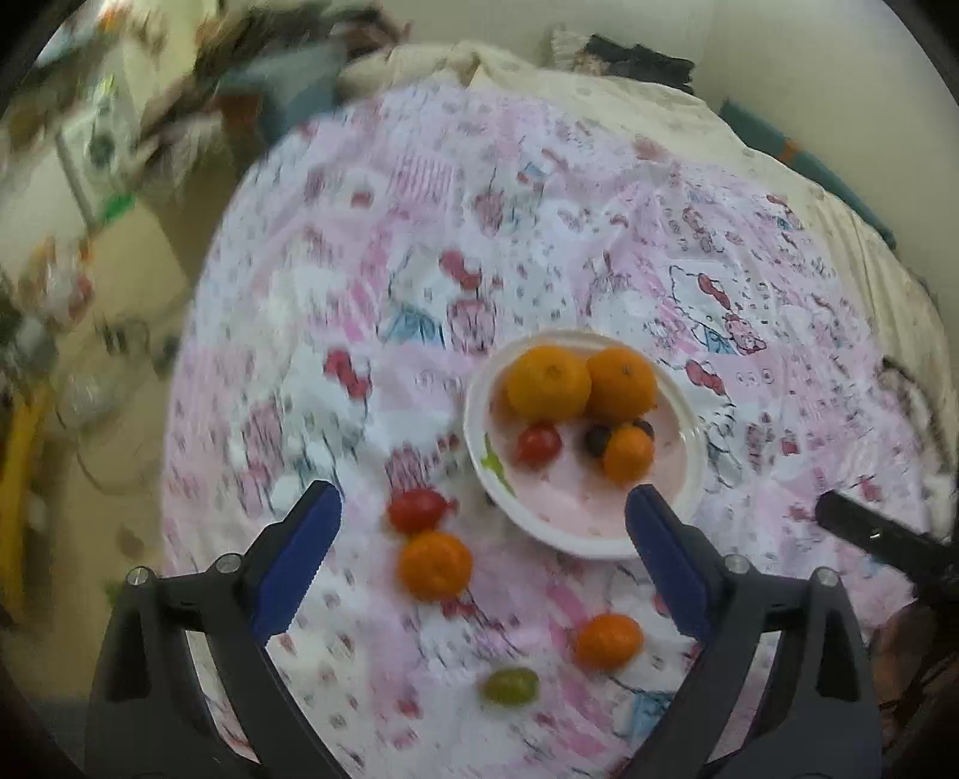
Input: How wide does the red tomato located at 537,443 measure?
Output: 3.1 centimeters
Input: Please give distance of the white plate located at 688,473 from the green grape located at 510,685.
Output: 20.3 centimeters
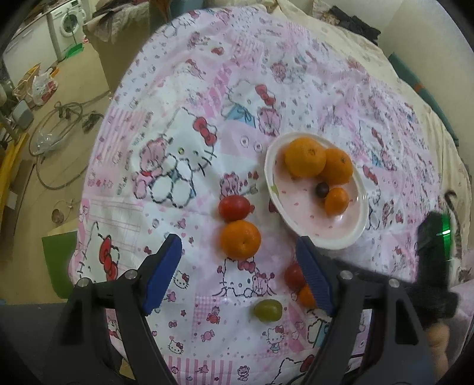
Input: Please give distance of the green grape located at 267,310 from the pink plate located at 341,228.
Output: 16.6 centimeters
